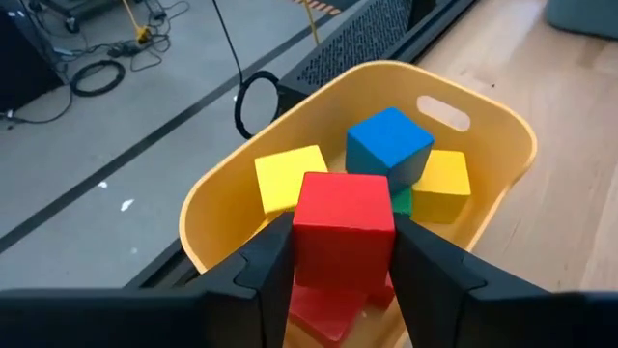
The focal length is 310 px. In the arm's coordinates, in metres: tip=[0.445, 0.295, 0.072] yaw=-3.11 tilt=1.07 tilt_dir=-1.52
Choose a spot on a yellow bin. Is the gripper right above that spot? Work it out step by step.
Yellow bin: pixel (217, 207)
Where the gripper would land: (340, 231)
Gap right in the picture ≈ -0.052 m
Gap up in the picture ≈ 0.025 m
Picture right, in the arm's axes = (cos(yaw), sin(yaw)) = (cos(-3.11), sin(-3.11)) = (-1.000, -0.032)
Picture up, in the arm's axes = (-sin(yaw), cos(yaw)) = (0.032, -1.000)
Move = gap right · picture right + gap up · picture up = -0.052 · (-1.000, -0.032) + 0.025 · (0.032, -1.000) = (0.053, -0.023) m
New position = tip + move = (0.445, 0.295) + (0.053, -0.023) = (0.498, 0.272) m
Distance to move = √(0.053² + (-0.023)²) = 0.058 m
Lined up (within 0.02 m)? 0.058 ≥ 0.02, so no
